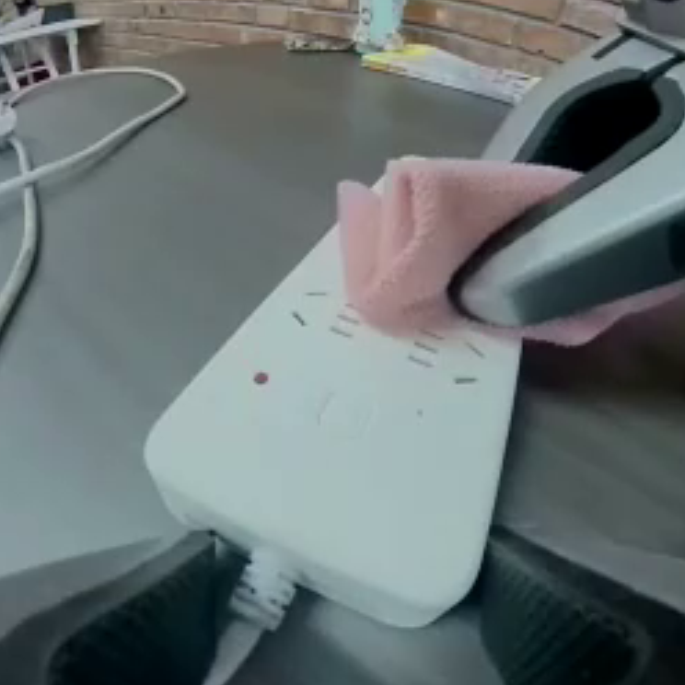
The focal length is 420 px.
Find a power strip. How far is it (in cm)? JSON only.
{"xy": [338, 448], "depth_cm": 9.8}
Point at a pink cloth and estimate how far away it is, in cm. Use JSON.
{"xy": [412, 230], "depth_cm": 10.4}
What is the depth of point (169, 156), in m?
0.283
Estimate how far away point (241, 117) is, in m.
0.358
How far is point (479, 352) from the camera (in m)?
0.127
